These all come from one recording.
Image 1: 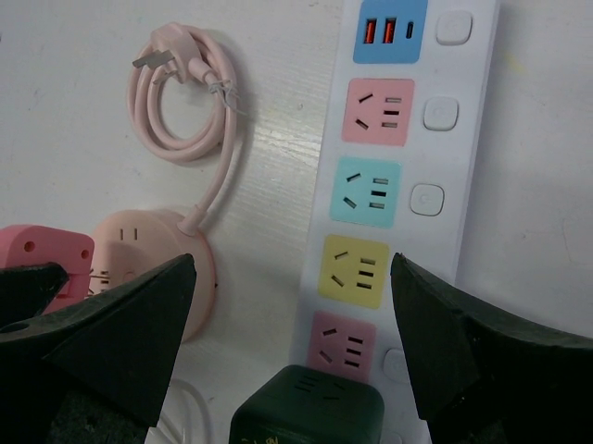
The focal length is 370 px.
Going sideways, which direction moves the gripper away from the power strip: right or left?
Left.
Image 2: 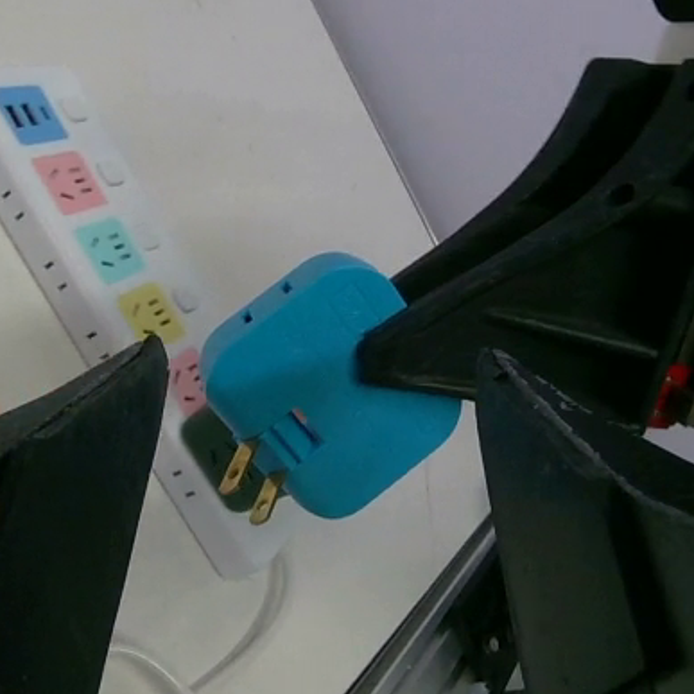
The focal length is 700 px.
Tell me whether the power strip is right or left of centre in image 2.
Left.
